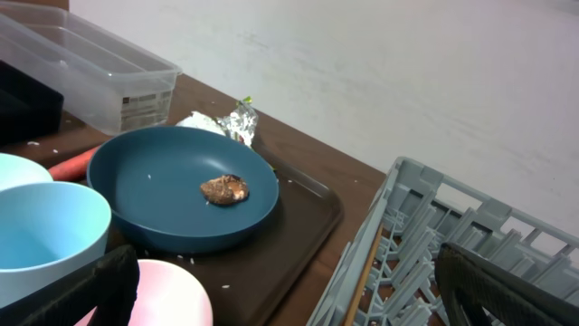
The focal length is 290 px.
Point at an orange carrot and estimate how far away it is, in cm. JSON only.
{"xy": [69, 171], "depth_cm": 31.4}
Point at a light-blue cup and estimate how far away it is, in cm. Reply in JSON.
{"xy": [55, 213], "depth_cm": 21.3}
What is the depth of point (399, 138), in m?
0.578
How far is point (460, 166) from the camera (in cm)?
54.8
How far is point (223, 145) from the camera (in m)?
0.412
